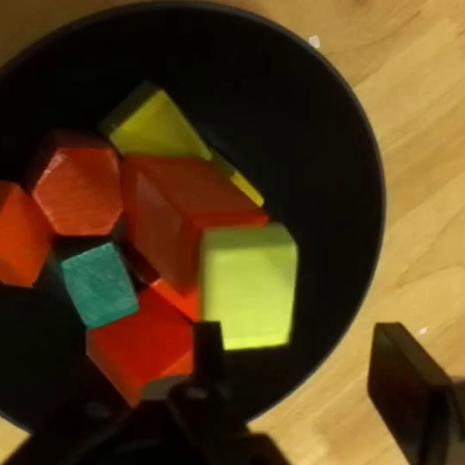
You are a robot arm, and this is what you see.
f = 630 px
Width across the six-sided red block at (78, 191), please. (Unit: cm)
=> 3.3 cm.
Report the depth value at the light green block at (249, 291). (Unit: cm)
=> 19.7 cm.
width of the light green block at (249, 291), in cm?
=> 3.1 cm.
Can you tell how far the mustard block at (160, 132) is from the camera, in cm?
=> 24.1 cm.
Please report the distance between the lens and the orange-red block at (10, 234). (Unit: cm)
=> 22.8 cm.
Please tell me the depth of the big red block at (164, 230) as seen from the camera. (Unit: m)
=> 0.217 m.
